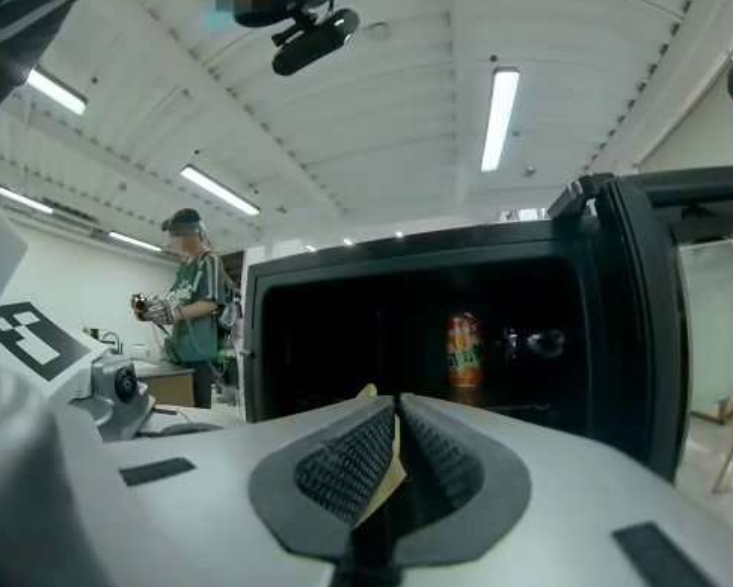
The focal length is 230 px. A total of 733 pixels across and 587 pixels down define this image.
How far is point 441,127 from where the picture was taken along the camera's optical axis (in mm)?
2096

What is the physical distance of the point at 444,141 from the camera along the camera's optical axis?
2301 millimetres

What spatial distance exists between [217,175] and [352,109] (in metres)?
2.214

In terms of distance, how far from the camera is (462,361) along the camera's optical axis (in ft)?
1.094

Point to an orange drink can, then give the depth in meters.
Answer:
(463, 356), 0.334 meters

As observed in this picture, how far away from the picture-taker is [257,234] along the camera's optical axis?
4.567 metres

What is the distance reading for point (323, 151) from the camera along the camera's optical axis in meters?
2.546

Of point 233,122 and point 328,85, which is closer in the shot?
point 328,85

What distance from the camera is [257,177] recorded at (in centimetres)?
294.6

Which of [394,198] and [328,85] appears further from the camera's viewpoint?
[394,198]

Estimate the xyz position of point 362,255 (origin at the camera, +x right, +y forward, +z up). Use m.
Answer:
(-0.004, 0.233, 0.039)

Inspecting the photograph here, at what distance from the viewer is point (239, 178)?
9.669ft

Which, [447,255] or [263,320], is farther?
[263,320]

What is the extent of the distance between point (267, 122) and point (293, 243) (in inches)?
104.02

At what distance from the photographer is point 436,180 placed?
10.105ft

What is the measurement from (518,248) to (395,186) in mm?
3511

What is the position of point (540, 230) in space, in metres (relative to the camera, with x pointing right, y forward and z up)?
(0.153, 0.161, 0.055)

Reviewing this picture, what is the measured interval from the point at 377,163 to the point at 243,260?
3.735 metres
